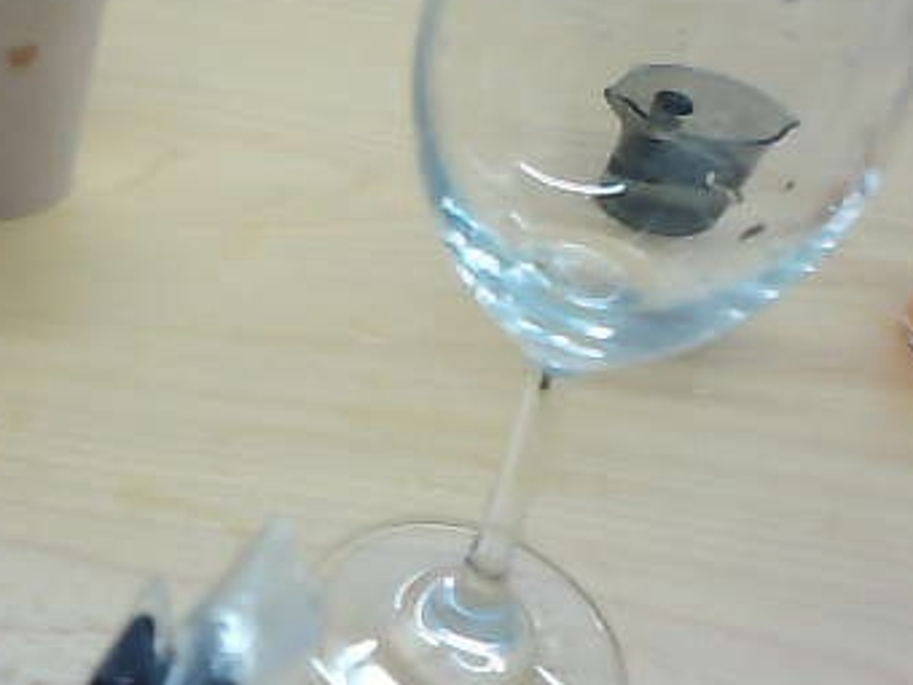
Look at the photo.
Would a block dropped immediately to the image-left of the beige cup crowd the space between the beige cup and the goblet?
no

If the camera moved only as far as the goblet is away, would it still fall short of the beige cup?
yes

To place a cup beside the beige cup on the side away from the goblet, should it go left or right of the beige cup in the image?
left

